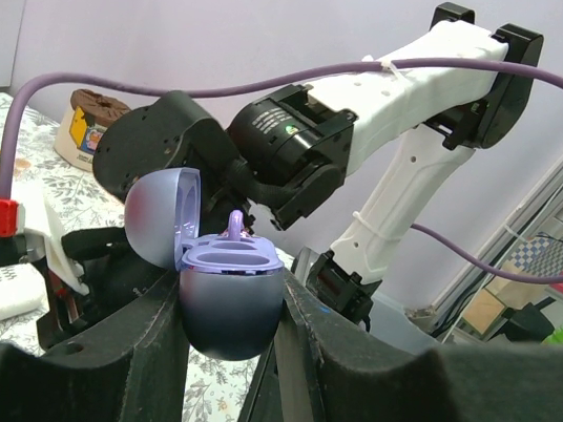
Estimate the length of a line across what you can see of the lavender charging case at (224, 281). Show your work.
True size ≈ 6.0 cm
Endpoints: (156, 171), (265, 348)
Apparent size = √((265 - 156)² + (348 - 171)²) = 208 px
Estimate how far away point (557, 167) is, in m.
0.681
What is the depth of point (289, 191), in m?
0.262
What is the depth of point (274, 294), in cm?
10.3
